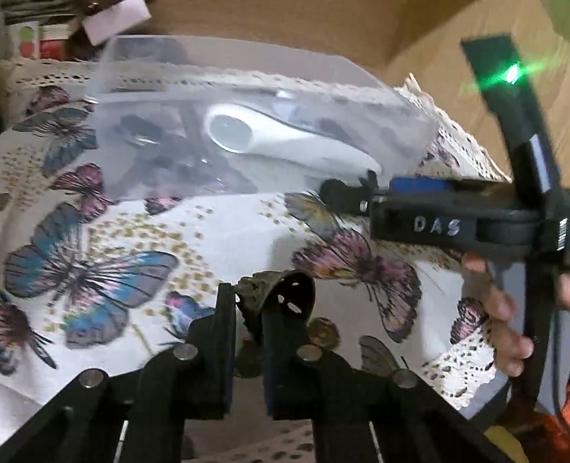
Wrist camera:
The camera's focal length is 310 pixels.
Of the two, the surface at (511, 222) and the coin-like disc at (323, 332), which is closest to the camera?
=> The surface at (511, 222).
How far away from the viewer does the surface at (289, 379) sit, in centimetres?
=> Roughly 7.3 centimetres.
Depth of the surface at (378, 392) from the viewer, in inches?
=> Roughly 2.7 inches.
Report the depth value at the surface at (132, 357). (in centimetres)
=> Roughly 11.4 centimetres.
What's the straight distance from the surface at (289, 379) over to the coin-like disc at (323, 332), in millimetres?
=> Roughly 83 millimetres.
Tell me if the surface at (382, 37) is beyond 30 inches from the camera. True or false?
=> False.
